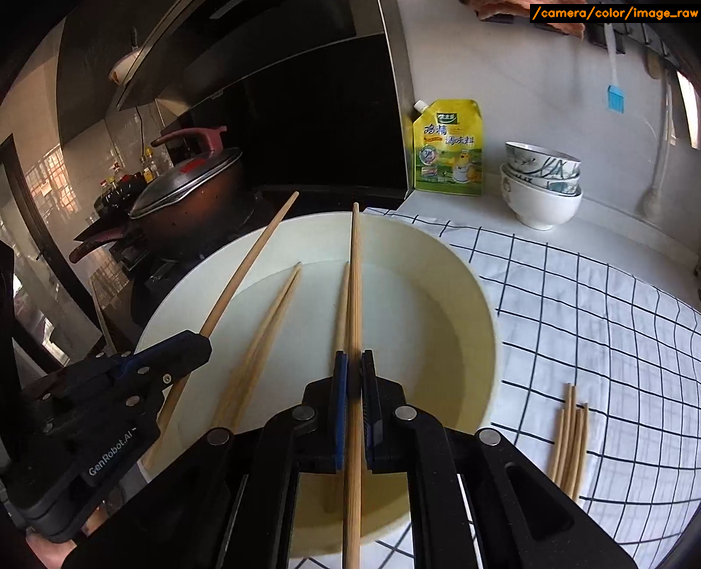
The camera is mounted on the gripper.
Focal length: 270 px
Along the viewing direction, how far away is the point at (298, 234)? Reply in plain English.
It's 28.2cm away.
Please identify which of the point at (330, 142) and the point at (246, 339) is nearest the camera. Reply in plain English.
That's the point at (246, 339).
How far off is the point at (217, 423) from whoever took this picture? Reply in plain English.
Its depth is about 18.2cm.
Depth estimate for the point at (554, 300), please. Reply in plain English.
The depth is 23.3cm.
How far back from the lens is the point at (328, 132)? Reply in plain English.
About 42.3cm from the camera.
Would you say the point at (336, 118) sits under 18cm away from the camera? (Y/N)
N
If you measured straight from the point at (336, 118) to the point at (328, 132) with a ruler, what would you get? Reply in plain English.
It's about 3.5cm.
